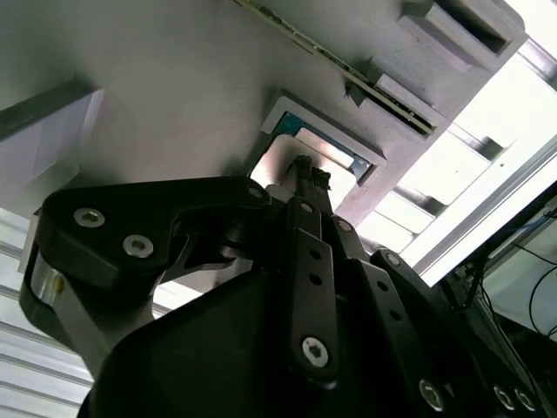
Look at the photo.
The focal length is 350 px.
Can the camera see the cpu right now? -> yes
